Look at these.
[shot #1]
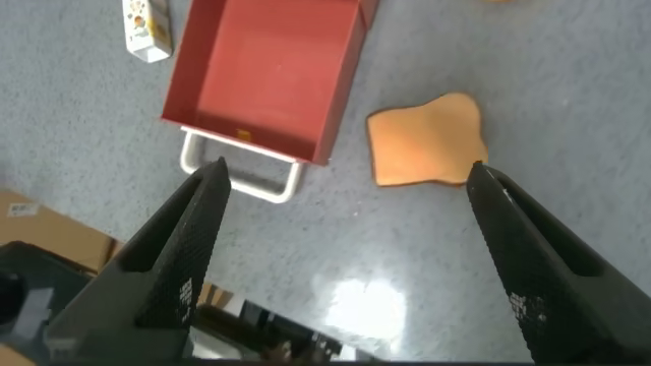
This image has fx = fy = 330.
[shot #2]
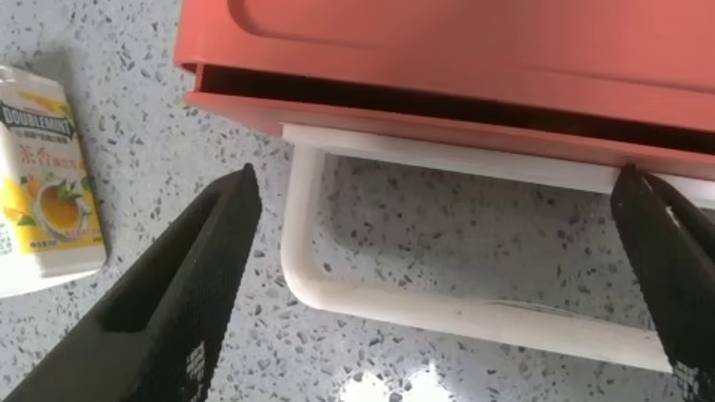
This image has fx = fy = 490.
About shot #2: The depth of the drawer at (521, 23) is 11 centimeters.
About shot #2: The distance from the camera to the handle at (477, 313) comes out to 14 centimeters.
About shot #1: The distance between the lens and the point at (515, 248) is 9 centimeters.
